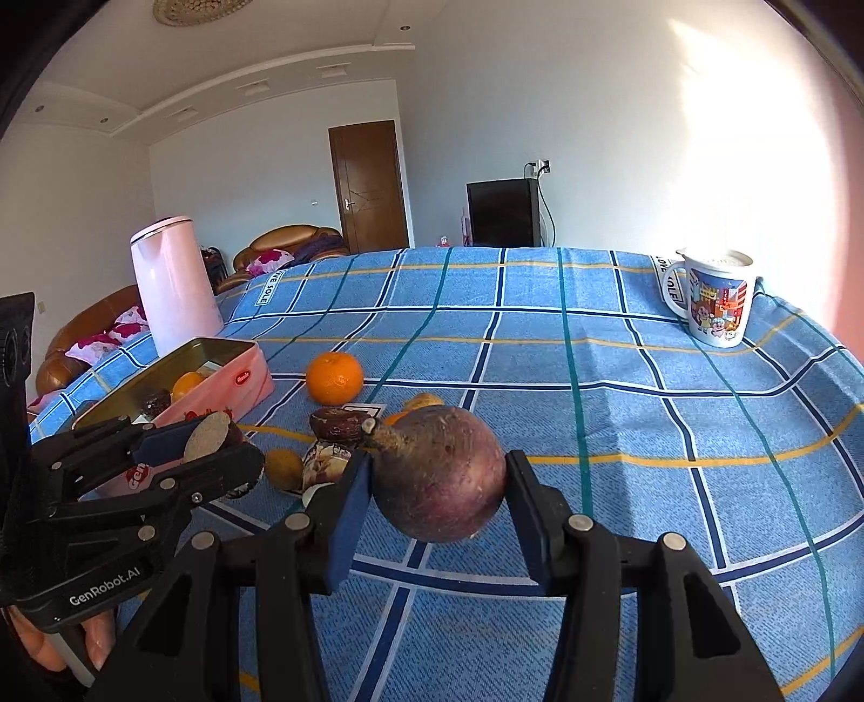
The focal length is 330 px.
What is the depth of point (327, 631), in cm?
10.4
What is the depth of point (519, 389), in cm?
24.4
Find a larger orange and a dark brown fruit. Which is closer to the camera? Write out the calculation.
Larger orange: at (334, 373), depth ≈ 24.3 cm
Dark brown fruit: at (439, 471), depth ≈ 9.5 cm
Compare the depths: 9.5 < 24.3
Closer: dark brown fruit
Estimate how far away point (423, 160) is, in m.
3.13
